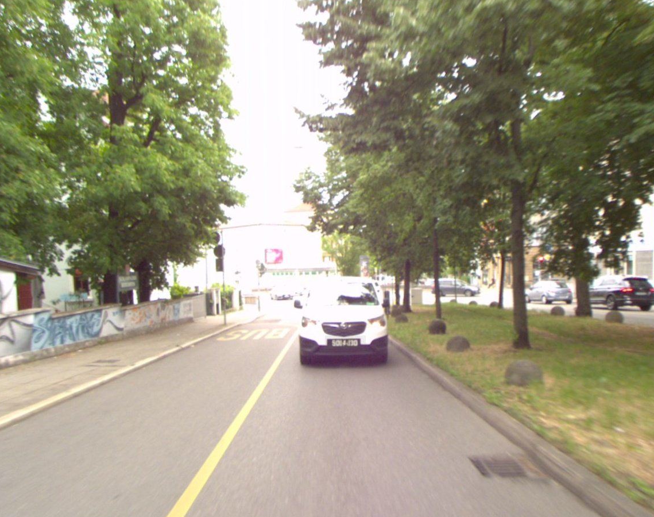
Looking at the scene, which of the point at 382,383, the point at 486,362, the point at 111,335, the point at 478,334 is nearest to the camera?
the point at 382,383

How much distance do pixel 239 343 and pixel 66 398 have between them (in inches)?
315

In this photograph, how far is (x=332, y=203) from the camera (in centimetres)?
2352

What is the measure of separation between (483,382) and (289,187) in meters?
18.3

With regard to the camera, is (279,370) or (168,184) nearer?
(279,370)

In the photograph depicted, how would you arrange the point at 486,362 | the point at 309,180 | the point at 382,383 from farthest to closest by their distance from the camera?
the point at 309,180 → the point at 486,362 → the point at 382,383

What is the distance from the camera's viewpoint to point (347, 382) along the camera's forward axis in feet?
26.2

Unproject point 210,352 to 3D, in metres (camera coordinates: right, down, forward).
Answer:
(-3.24, 2.61, 14.30)

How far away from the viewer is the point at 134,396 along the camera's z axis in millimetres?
8646

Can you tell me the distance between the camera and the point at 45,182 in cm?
1408

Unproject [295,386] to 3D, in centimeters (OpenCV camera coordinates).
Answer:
(-54, 219, 877)

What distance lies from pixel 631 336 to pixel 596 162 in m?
3.77

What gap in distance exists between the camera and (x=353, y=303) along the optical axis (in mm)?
11259

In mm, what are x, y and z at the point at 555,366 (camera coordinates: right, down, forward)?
(3412, 1625, 7765)

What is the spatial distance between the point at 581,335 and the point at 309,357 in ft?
21.1

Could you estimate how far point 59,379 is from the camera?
9642mm

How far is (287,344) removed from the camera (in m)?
15.3

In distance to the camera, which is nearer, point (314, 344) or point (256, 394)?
point (256, 394)

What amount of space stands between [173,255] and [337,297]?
10540mm

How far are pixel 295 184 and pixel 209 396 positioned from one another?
1703 centimetres

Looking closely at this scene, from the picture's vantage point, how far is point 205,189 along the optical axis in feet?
53.9

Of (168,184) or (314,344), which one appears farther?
(168,184)

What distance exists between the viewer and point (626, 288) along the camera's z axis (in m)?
24.0
